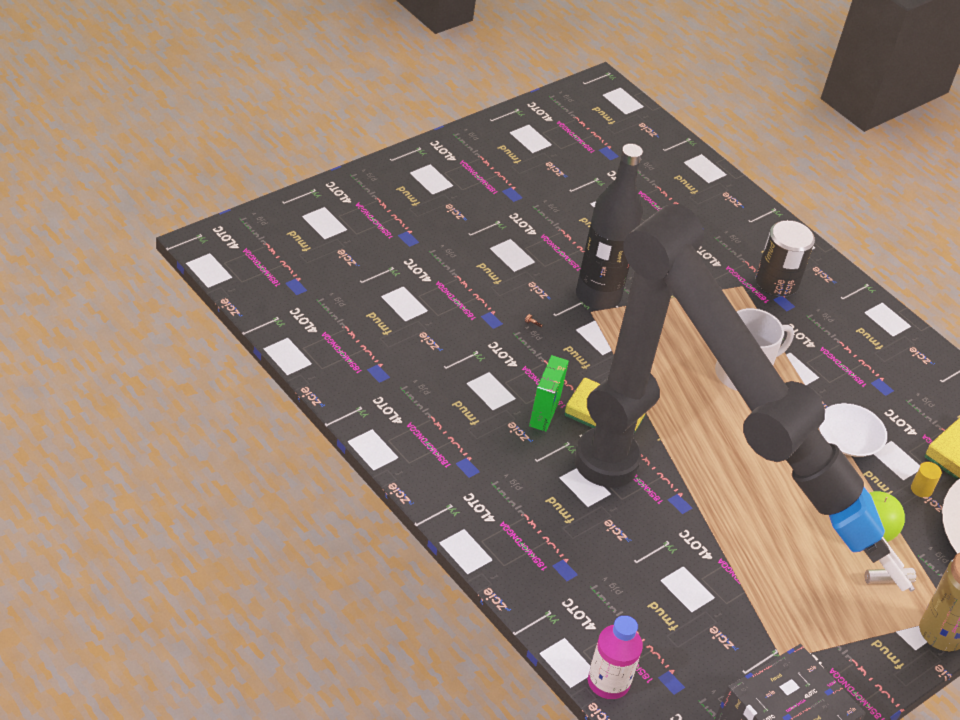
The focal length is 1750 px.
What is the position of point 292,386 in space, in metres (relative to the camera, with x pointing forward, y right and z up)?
(2.642, -0.282, -0.040)

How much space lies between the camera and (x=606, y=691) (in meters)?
2.309

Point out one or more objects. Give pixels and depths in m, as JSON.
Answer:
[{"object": "bowl", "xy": [853, 430], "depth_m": 2.714}, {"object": "bottle", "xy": [610, 235], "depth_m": 2.729}]

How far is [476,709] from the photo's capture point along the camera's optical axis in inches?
125.57

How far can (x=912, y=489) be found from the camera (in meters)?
2.646

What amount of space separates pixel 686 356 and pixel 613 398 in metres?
0.365

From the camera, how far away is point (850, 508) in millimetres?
2237

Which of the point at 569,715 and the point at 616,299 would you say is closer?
the point at 616,299

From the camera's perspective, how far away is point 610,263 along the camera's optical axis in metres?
2.769

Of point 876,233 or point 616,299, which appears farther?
point 876,233

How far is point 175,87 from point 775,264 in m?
1.991

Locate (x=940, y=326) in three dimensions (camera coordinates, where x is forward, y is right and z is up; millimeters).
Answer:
(4071, 1069, 78)

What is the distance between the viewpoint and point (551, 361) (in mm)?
2622

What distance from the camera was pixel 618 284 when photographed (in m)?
2.810

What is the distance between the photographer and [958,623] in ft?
7.838

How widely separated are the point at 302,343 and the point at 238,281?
16.7 cm

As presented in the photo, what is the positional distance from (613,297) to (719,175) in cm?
42.8

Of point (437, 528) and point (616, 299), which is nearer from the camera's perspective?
point (437, 528)
